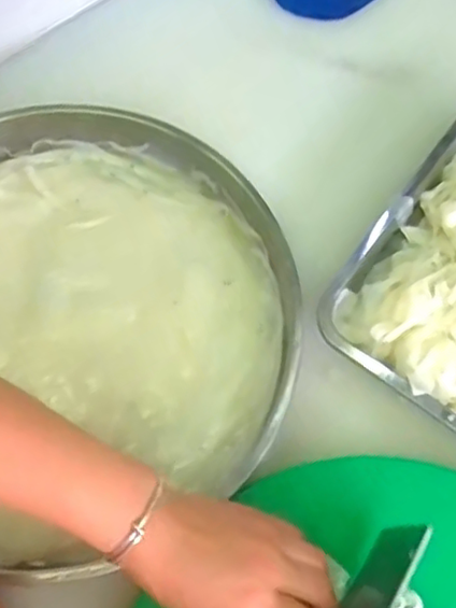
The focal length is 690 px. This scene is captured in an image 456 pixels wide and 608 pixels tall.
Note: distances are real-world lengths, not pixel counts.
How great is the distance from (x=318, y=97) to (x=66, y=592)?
0.55 metres

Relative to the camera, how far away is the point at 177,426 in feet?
1.98

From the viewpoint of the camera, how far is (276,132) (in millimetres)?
735

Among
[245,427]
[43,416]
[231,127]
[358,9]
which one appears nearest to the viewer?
[43,416]

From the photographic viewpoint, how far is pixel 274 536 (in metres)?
0.49

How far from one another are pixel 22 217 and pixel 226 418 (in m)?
0.27

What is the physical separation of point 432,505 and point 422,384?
0.10 metres

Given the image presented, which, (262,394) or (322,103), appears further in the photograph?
(322,103)

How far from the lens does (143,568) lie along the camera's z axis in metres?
0.45

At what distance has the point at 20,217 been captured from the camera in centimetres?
65.8

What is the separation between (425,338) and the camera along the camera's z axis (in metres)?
0.60

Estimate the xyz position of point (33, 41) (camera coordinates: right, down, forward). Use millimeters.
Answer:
(-224, -303, 782)

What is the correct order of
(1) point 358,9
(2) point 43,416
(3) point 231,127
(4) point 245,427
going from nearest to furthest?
1. (2) point 43,416
2. (4) point 245,427
3. (3) point 231,127
4. (1) point 358,9

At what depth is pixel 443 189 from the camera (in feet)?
2.25

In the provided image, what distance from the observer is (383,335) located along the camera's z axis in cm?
60.9

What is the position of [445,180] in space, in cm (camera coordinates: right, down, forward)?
(21.5, -12.3, 69.0)

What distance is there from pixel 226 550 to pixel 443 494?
7.86 inches

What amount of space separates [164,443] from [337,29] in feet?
1.74

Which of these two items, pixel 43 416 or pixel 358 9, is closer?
pixel 43 416

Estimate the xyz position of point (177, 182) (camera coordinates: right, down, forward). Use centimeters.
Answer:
(-5.0, -12.2, 69.2)

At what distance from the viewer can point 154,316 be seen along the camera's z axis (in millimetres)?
633

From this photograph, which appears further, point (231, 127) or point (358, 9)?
point (358, 9)

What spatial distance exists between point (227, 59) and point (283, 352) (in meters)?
0.33
